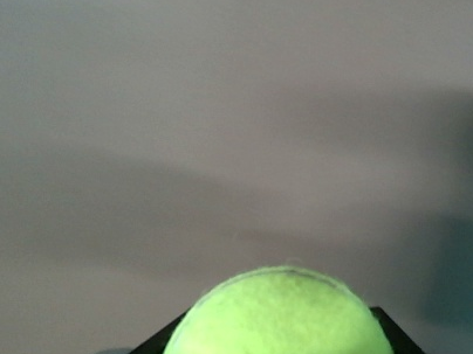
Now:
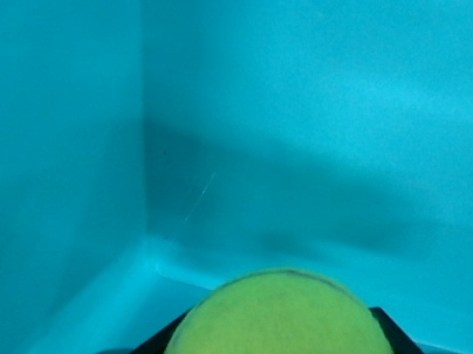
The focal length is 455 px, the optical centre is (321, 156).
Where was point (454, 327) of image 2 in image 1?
out of view
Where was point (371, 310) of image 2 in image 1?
on the gripper
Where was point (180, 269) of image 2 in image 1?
out of view
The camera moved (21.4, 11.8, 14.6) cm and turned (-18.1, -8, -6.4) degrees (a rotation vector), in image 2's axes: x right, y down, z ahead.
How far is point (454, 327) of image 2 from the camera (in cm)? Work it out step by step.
Match in image 1: out of view, so can't triangulate
Depth ≈ 21.1 cm
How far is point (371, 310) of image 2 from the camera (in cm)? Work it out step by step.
Match in image 1: it moves with the camera, so can't triangulate
Depth ≈ 14.3 cm
